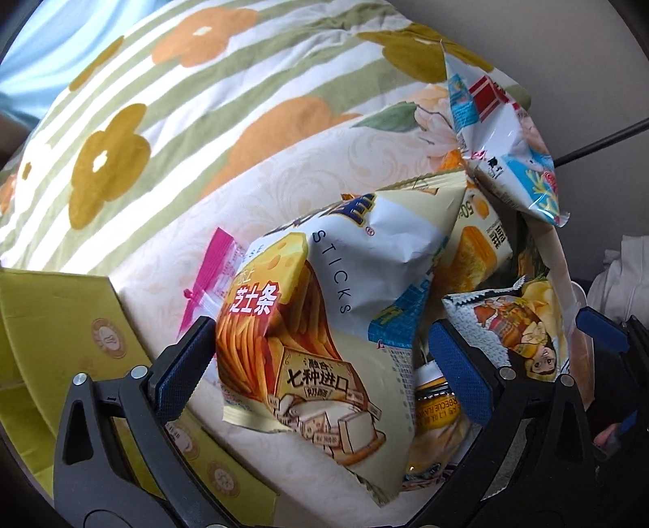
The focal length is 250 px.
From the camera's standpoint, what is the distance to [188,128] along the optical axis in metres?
0.392

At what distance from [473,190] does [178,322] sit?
236 millimetres

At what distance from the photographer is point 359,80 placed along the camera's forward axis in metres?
0.347

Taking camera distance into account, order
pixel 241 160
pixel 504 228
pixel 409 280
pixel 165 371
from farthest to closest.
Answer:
pixel 241 160
pixel 504 228
pixel 409 280
pixel 165 371

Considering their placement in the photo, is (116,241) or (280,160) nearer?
(280,160)

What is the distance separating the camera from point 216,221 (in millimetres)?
181

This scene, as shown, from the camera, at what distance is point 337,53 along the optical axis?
1.259 ft

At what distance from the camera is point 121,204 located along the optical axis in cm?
36.9

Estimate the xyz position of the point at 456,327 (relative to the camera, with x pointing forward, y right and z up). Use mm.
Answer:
(101, 62, -36)

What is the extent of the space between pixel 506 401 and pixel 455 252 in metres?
0.087

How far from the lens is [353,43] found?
1.262 feet

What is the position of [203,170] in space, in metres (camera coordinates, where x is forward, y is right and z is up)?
(0.372, -0.203, 0.133)

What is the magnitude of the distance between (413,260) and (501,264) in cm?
9.0

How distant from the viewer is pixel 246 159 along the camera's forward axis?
0.336 meters

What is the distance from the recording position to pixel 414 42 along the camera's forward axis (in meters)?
0.356

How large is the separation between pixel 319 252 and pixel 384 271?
0.082ft

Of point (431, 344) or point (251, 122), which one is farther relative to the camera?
point (251, 122)
